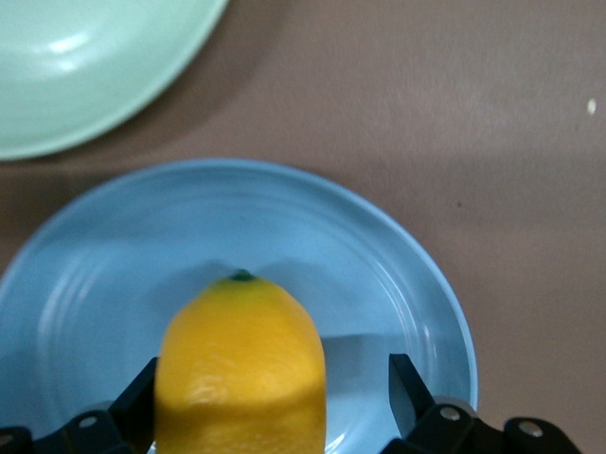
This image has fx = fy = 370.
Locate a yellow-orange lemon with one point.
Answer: 241,369
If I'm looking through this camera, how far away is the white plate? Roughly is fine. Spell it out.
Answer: Not in this picture.
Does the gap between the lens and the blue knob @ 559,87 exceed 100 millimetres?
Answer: No blue knob in this image.
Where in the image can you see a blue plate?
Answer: 331,236
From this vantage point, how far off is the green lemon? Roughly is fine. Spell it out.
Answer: Not in the image.
